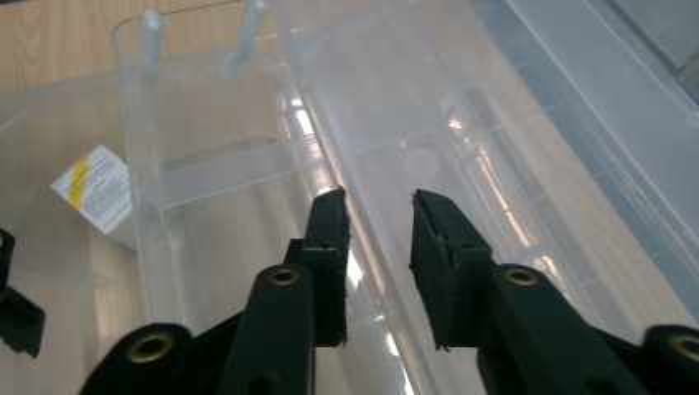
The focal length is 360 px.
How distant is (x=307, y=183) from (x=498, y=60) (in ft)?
0.83

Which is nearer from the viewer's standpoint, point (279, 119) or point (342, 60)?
point (279, 119)

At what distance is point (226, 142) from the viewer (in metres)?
0.33

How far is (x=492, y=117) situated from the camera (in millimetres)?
354

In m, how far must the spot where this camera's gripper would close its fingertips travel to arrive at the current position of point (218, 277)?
0.20

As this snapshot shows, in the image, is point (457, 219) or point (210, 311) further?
point (210, 311)

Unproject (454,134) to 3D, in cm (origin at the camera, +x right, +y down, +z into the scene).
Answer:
(10.1, -6.0, 34.4)

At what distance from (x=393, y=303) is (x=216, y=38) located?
1.065ft

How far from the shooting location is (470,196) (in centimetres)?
31.6

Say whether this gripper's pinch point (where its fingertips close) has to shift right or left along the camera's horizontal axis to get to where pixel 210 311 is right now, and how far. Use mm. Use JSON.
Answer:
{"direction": "left", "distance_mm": 112}

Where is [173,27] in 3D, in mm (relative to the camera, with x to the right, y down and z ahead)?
(-189, -184, 385)

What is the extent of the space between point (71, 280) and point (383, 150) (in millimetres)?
271

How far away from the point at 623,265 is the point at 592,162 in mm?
100

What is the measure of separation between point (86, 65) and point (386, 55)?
1.003 ft

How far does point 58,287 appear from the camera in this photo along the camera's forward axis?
0.875ft

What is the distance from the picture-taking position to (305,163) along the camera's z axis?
31.9 centimetres

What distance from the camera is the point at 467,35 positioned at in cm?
40.1

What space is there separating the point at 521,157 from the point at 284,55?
25.9cm

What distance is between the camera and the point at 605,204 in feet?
1.05

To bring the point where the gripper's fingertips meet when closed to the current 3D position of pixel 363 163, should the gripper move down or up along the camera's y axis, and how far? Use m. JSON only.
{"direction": "up", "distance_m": 0.037}

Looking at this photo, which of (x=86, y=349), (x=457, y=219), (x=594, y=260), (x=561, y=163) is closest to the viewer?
(x=457, y=219)

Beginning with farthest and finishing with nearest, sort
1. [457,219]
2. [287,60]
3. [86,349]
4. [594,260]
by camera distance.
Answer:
[287,60] > [594,260] > [86,349] > [457,219]

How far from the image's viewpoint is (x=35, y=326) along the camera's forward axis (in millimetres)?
194

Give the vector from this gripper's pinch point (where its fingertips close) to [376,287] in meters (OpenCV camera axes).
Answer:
(0.013, 0.063, 0.165)

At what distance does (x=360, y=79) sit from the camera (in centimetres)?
36.6

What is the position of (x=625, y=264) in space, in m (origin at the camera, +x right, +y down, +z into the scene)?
(0.232, 0.056, 0.298)

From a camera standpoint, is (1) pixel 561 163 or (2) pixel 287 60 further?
(2) pixel 287 60
